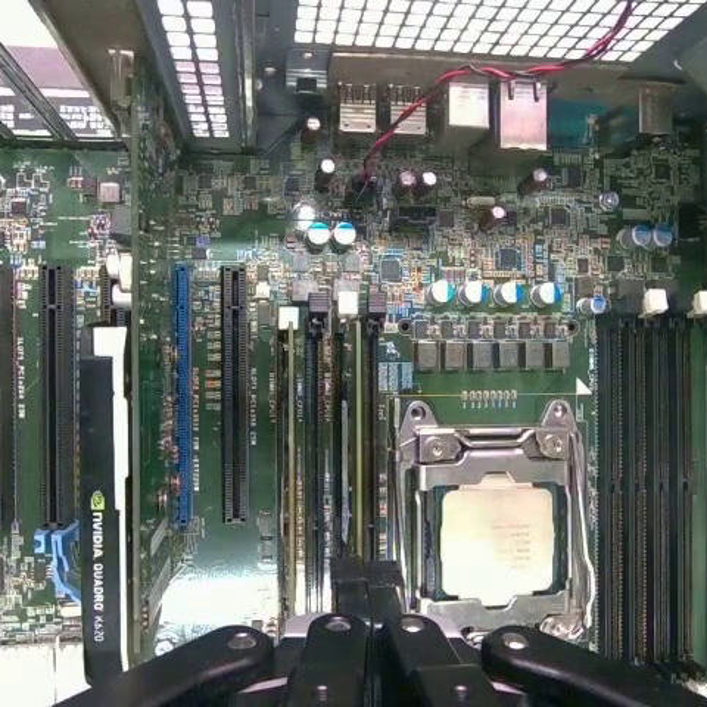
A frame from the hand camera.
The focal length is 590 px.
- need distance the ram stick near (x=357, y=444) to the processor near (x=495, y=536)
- Roughly 6.2 centimetres in a straight line.
